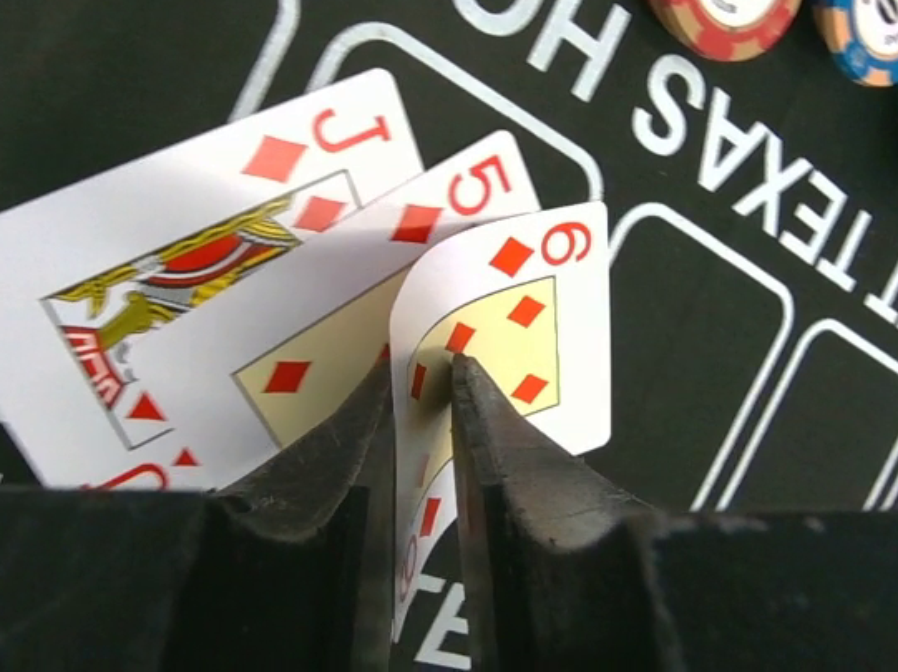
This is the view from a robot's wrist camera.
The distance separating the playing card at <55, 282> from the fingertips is 72 millimeters.
